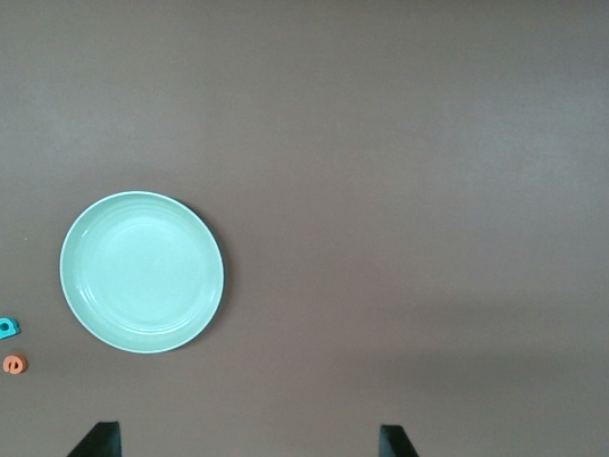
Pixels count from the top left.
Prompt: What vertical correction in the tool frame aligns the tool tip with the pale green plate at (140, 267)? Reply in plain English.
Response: Shift 2.3 cm up to line up.

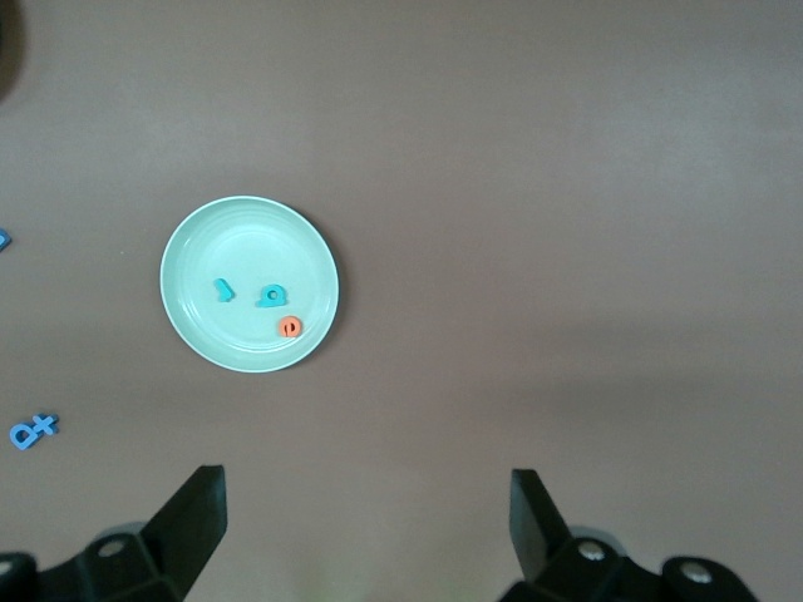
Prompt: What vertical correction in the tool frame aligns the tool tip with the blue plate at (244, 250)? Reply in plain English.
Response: Shift 7.4 cm up to line up.

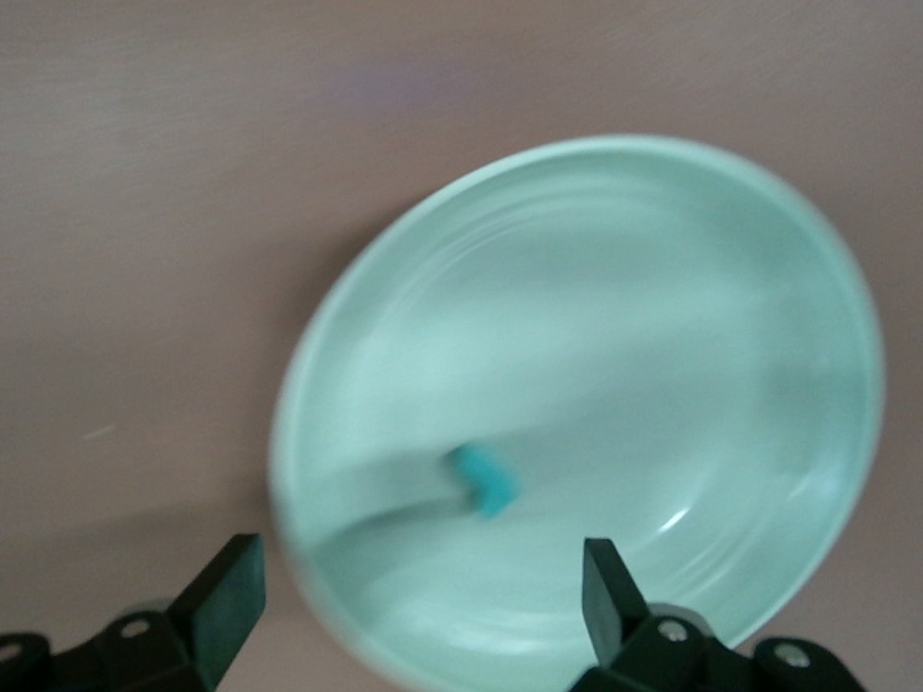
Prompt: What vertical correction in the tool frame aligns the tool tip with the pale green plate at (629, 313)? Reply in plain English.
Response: Shift 6.8 cm up to line up.

